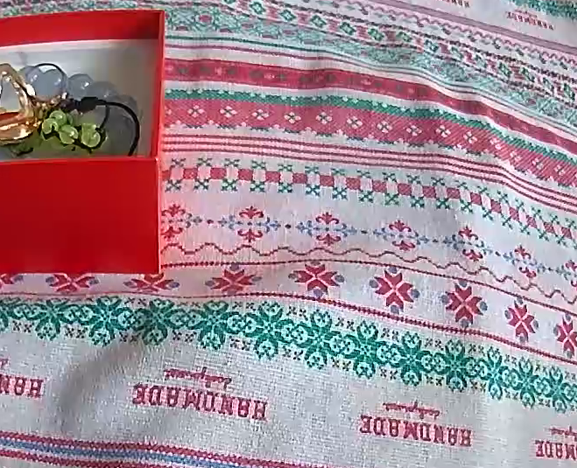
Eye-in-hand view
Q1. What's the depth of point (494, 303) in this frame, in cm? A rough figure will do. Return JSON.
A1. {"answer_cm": 19}

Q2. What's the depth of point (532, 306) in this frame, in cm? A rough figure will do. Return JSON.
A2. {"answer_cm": 20}

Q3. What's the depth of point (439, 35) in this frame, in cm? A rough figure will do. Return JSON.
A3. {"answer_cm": 32}

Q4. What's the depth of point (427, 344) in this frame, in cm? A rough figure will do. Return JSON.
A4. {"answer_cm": 18}

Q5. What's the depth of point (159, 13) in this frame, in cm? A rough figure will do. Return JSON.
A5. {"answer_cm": 19}

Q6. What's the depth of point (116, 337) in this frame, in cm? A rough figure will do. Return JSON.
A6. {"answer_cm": 15}

